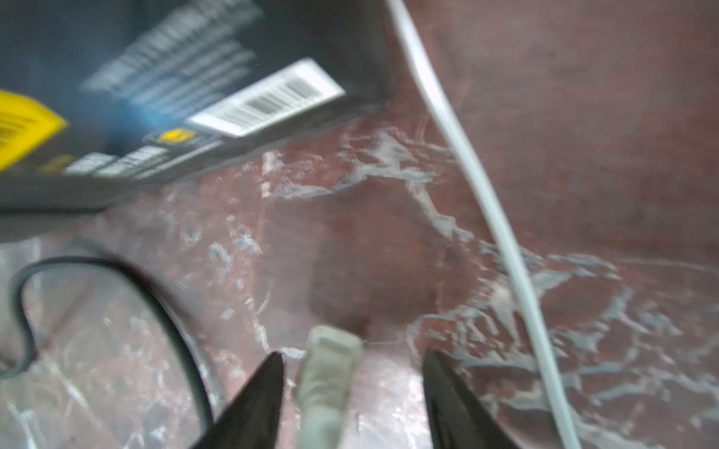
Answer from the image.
Query: What's farther from the viewpoint: point column 310, row 82 or point column 427, row 217?
Result: point column 427, row 217
Query: Tell me the distance between the camera and point column 523, row 355. (Unit: mm)
Result: 86
Query: Depth estimate for point column 624, row 188, please. (Unit: mm)
Result: 75
Query: At what distance from the camera does point column 609, row 316 appear, in mm?
Result: 77
Query: What's the distance from my viewpoint to point column 601, row 407, in mm?
Result: 79
Query: Estimate how far from the lens point column 494, row 69 is. (Unit: mm)
Result: 87
